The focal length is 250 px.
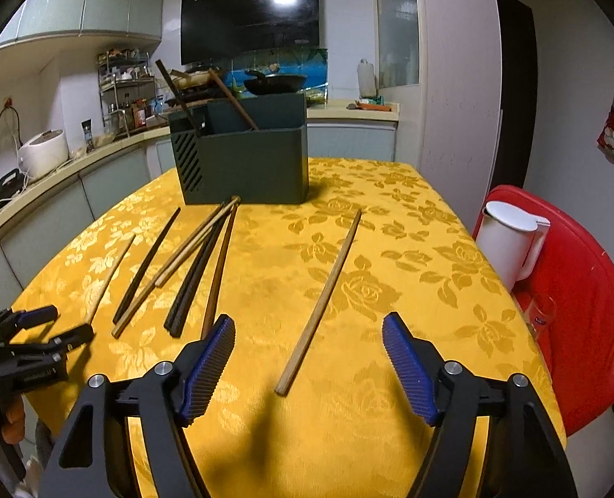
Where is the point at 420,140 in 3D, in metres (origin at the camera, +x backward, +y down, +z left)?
(-0.704, -0.351, -0.362)

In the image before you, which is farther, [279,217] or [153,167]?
[153,167]

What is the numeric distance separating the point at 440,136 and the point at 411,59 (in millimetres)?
338

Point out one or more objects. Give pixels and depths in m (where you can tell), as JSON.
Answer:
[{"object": "single light chopstick", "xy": [319, 303], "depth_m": 0.205}, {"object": "glass", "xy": [542, 315]}]

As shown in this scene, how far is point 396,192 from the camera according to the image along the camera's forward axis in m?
0.411

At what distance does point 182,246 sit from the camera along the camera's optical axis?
0.278 metres

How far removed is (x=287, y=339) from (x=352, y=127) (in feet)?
3.182

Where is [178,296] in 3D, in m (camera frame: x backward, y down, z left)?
(-0.204, 0.042, 0.114)

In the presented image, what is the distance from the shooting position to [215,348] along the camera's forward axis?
0.091 m

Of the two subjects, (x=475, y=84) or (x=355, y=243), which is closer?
(x=355, y=243)

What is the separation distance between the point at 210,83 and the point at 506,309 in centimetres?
144.1

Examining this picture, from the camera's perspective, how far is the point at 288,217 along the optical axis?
337 mm

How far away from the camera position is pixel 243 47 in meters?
1.071

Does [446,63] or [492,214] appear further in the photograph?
[446,63]

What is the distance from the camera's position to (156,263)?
0.259 meters

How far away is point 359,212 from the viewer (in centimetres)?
33.7

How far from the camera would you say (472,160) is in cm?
70.7

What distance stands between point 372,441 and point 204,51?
1.723 m
